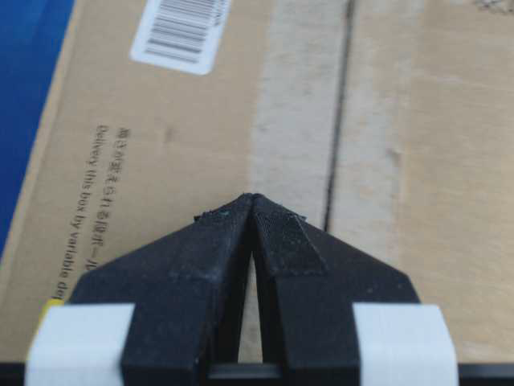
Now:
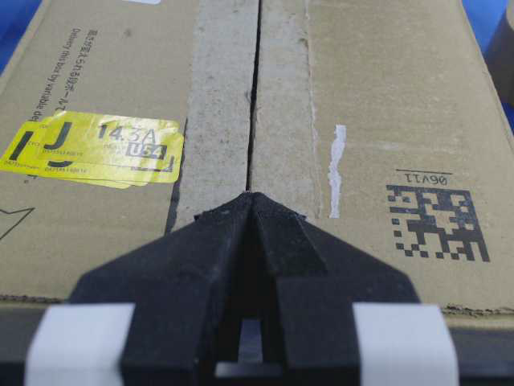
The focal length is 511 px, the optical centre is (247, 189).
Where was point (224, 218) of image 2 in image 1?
on the gripper
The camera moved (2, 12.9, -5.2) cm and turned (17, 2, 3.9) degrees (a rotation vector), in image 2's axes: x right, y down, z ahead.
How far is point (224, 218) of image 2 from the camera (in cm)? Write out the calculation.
In image 1: it moves with the camera, so can't triangulate
Depth by eye ≈ 12.6 cm
